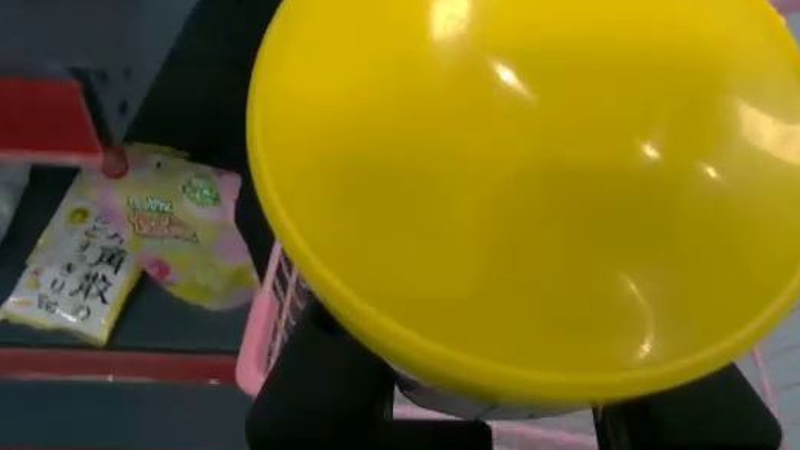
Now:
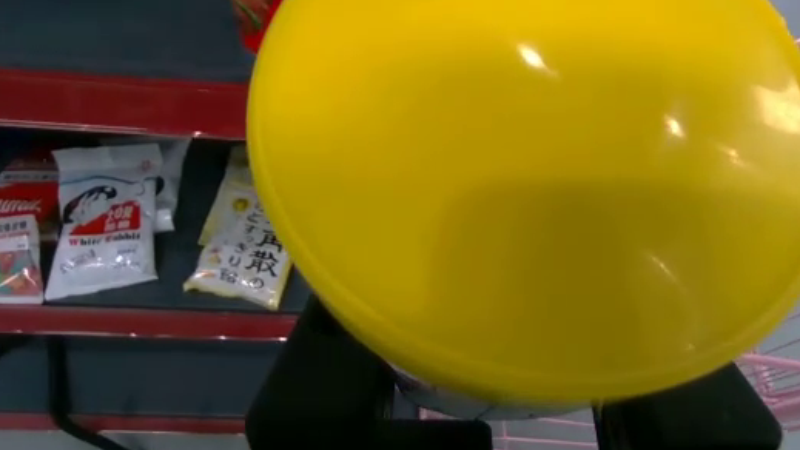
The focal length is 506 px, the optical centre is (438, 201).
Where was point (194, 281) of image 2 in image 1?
[7, 310]
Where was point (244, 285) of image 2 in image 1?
[63, 316]
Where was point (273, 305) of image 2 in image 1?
[101, 340]
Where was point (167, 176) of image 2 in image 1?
[0, 182]
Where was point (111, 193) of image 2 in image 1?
out of view
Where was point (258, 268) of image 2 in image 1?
[85, 294]
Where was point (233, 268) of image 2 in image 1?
[54, 295]
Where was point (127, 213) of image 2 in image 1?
out of view
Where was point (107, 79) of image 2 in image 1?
out of view
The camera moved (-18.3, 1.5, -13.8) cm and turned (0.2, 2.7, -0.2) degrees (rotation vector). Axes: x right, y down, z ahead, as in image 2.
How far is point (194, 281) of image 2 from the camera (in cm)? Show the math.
In image 1: (7, 310)
Lens distortion: small
With the camera's turn undone = (7, 310) rotated by (-0.2, -2.7, 0.2) degrees = (-37, 315)
Parallax in x = -37 − 194 = -231 px
Pixels from centre = -37 − 438 = -475 px
Depth = (focal length × move right − pixels from centre × move ahead) / parallax = (506 × (-18.3) − (-475) × (-13.8)) / (-231) = (-9259.8 − 6555) / (-231) = -15814.8 / (-231) = 68.5 cm
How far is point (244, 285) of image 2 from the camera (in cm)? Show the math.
In image 1: (63, 316)
Lens distortion: small
With the camera's turn undone = (63, 316) rotated by (-0.2, -2.7, 0.2) degrees = (24, 321)
Parallax in x = 24 − 244 = -220 px
Pixels from centre = 24 − 438 = -414 px
Depth = (focal length × move right − pixels from centre × move ahead) / parallax = (506 × (-18.3) − (-414) × (-13.8)) / (-220) = (-9259.8 − 5713.2) / (-220) = -14973 / (-220) = 68.1 cm
